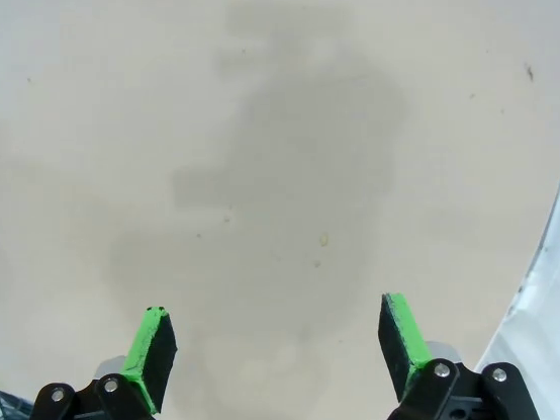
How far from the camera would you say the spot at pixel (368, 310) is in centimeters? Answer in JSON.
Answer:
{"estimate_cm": 31.9}
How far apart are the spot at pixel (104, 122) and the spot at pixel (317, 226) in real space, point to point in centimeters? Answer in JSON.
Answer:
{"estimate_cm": 17.9}
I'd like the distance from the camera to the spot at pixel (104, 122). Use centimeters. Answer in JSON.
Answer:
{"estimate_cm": 24.1}
